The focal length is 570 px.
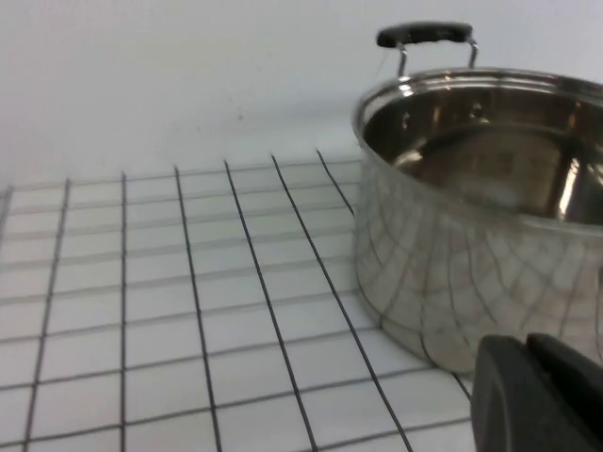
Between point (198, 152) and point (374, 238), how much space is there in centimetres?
26.9

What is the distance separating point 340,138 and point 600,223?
0.281m

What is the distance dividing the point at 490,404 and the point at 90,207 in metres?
0.470

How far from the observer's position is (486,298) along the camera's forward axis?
1.037 feet

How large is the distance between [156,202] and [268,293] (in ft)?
0.539

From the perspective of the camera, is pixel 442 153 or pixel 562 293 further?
pixel 442 153

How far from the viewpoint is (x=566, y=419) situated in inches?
3.16

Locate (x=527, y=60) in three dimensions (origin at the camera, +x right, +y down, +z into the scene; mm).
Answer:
(251, -196, 632)

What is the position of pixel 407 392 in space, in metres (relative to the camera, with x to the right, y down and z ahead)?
(0.066, 0.093, 0.348)

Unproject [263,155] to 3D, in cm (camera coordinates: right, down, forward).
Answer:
(-3.7, -8.8, 60.1)

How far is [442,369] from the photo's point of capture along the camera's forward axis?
365 mm

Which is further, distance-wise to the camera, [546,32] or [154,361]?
[546,32]

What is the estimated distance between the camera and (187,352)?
14.52 inches

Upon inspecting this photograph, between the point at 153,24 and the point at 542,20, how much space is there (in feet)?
1.318

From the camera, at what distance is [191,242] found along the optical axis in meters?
0.474

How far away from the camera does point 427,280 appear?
13.24 inches

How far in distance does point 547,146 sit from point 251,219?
0.814 feet

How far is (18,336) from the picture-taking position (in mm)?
376

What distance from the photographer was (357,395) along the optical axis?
345 millimetres

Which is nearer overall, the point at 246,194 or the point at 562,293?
the point at 562,293

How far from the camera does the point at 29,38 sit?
1.504ft
